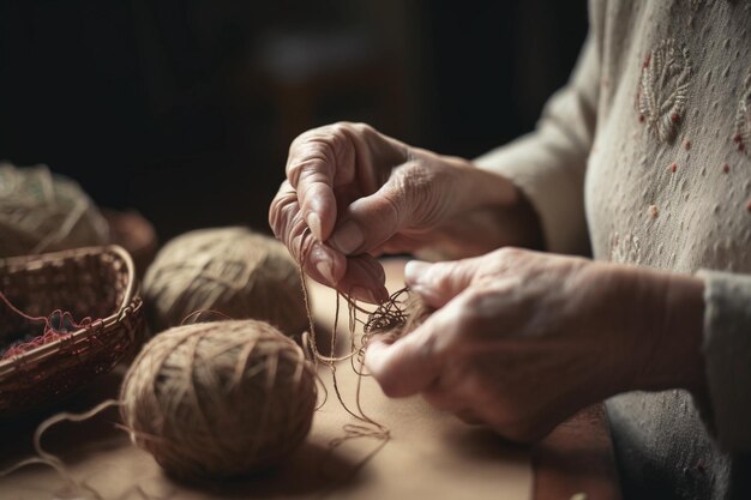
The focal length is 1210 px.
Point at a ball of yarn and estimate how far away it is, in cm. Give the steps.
Location: (218, 397)
Opposite edges: (120, 409), (314, 387)
Size in the image = √((314 - 120)² + (409 - 387)²) = 195 px
Actual size ≈ 10.5 cm
Distance = focal length × actual size / size in the image = 1210 × 10.5 / 195 = 65.2 cm
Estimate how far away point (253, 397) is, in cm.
64.9
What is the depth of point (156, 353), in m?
0.668
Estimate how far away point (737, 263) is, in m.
0.647
